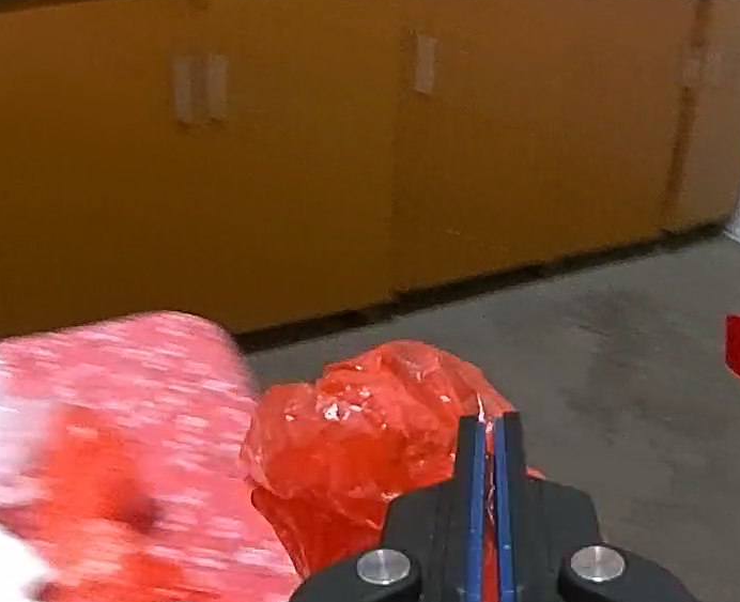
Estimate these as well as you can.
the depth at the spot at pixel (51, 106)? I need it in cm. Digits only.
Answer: 91.7
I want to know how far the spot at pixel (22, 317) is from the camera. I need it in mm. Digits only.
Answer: 1048
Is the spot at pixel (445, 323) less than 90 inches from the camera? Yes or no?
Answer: yes
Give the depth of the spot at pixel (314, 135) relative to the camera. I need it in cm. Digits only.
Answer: 113.4
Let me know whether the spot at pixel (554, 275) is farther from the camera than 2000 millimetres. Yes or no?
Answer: no
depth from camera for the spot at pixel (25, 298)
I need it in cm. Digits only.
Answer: 103.4
